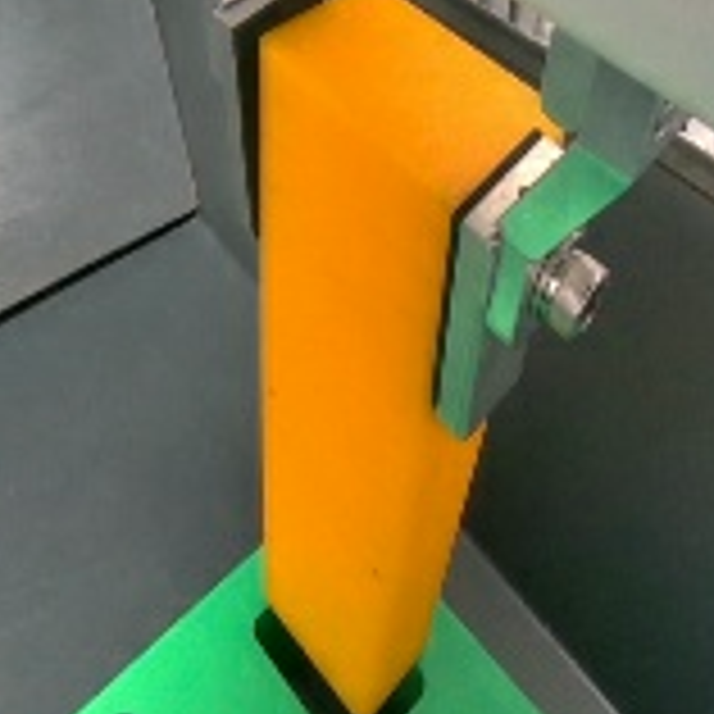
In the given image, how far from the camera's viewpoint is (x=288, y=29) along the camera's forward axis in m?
0.133

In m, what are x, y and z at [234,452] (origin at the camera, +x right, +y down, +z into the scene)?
(-0.060, 0.035, 0.342)

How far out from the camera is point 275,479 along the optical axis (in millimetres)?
193

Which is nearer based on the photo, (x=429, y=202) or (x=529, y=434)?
(x=429, y=202)

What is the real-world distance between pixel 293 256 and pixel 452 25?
165 mm

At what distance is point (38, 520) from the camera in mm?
315

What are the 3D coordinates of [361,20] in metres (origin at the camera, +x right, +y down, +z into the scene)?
(0.001, -0.047, 0.136)

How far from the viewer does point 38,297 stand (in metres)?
0.397

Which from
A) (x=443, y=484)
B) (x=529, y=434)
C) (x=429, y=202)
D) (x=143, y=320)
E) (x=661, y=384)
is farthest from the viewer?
(x=143, y=320)

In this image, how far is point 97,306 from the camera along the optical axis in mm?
397

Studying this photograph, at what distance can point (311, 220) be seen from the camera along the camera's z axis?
139mm

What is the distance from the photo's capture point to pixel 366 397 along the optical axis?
15.1cm

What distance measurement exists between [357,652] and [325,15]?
0.423 feet

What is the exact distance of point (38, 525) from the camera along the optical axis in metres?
0.313

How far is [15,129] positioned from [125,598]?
0.724 feet

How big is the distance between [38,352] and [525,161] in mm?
324

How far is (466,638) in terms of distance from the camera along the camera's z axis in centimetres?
23.7

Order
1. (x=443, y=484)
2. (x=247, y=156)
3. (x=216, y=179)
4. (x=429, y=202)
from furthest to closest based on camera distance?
(x=216, y=179), (x=443, y=484), (x=247, y=156), (x=429, y=202)

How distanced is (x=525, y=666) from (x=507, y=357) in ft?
0.610

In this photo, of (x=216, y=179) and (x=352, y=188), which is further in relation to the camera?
(x=216, y=179)

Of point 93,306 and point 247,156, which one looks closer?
point 247,156

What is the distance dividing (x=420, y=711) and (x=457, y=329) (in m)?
0.133

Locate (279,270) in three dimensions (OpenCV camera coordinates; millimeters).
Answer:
(-17, -14, 153)
